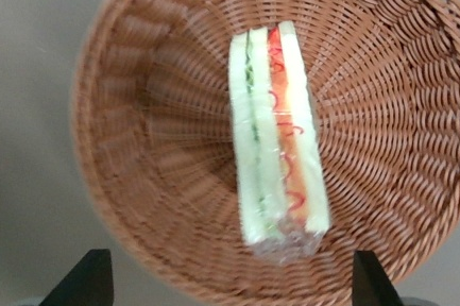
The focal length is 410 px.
Query: Relative to the hand, does the wrapped sandwich fall on the left or right? Tell me briefly.
Result: I'd say right.
Query: Guess how far the wrapped sandwich is from the lens. Tell me briefly.
Result: Looks like 23.4 centimetres.
